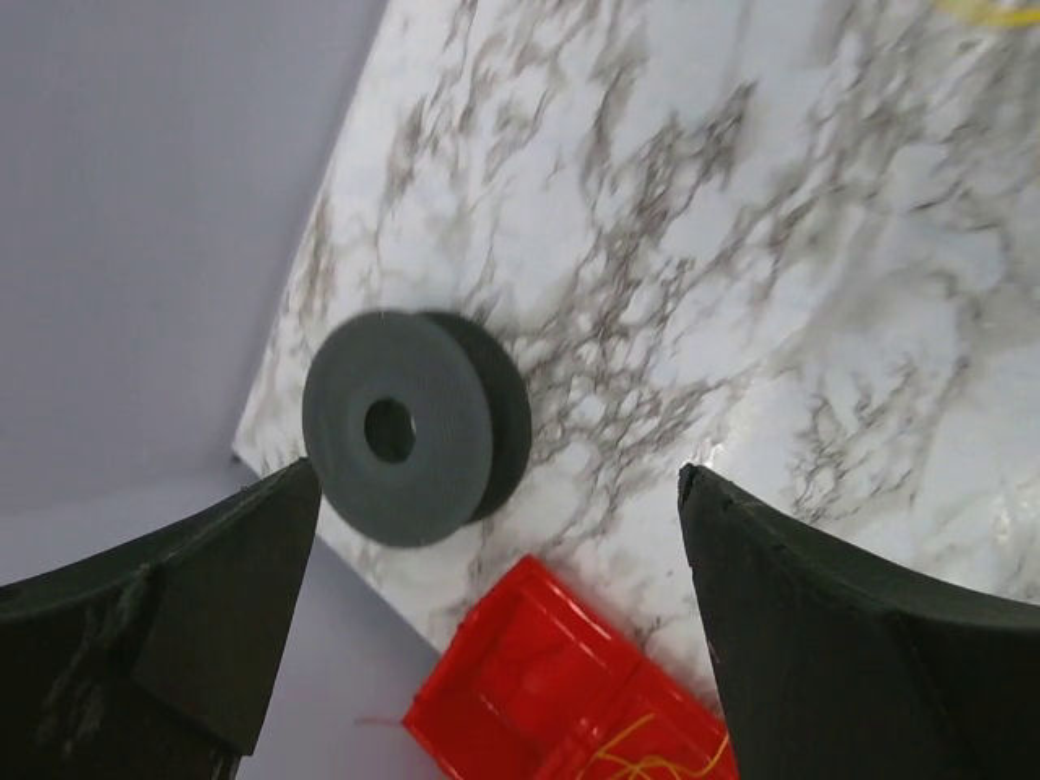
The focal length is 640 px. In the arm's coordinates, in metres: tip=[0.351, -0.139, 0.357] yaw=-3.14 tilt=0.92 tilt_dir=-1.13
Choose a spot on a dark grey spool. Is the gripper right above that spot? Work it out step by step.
Dark grey spool: at (416, 426)
Where the gripper would land: (752, 392)
Error right in the picture: about -0.245 m
Error up in the picture: about -0.031 m
Picture right, in the arm's axes = (cos(yaw), sin(yaw)) = (cos(-3.14), sin(-3.14)) = (-1.000, -0.002)
Picture up, in the arm's axes = (-sin(yaw), cos(yaw)) = (0.002, -1.000)
Move = error right * picture right + error up * picture up = -0.245 * (-1.000, -0.002) + (-0.031) * (0.002, -1.000) = (0.245, 0.031) m
Target = tip + move = (0.351, -0.139) + (0.245, 0.031) = (0.596, -0.108) m
Length of the move = sqrt(0.245^2 + 0.031^2) = 0.247 m
Lined up (within 0.02 m)? 0.247 >= 0.02, so no
